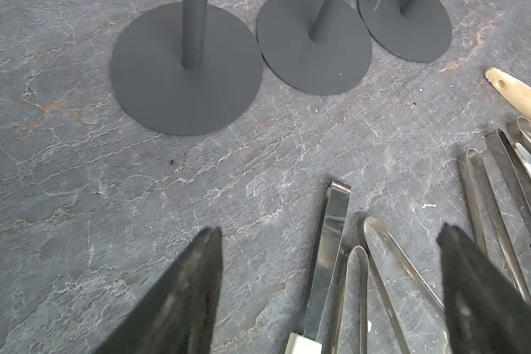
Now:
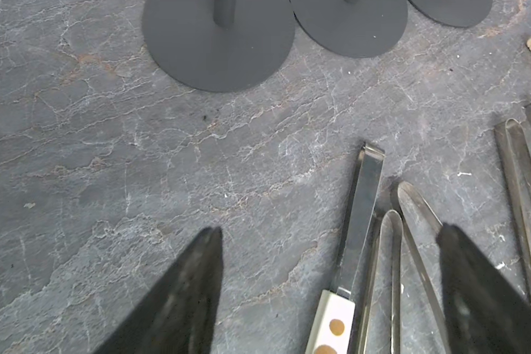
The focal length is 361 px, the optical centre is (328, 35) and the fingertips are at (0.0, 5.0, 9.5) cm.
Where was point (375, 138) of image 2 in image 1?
[341, 175]
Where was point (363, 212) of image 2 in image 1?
[330, 250]
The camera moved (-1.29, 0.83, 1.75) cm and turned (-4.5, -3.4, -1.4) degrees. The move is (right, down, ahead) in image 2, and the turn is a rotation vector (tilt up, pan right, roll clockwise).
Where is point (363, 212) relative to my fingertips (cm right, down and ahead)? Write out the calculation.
In image 1: (330, 250)
Lens distortion: small
Corrected for the turn = (330, 250) rotated by (4.5, 3.4, 1.4) degrees = (346, 214)
Disparity in x = 346 - 363 = -17 px
Pixels from centre = 346 - 328 = 18 px
Depth = (focal length × move right - pixels from centre × move ahead) / disparity = (361 × (-1.29) - 18 × 1.75) / (-17) = (-465.69 - 31.5) / (-17) = -497.19 / (-17) = 29.2 cm
Right of the camera ≈ 2.9 cm
Down from the camera ≈ 13.5 cm
From the fingertips = (right, down, depth) - fingertips = (2.9, 13.5, 29.2) - (0.0, 5.0, 9.5) = (2.9, 8.5, 19.7) cm
If I closed now, would that point be between the fingertips? no
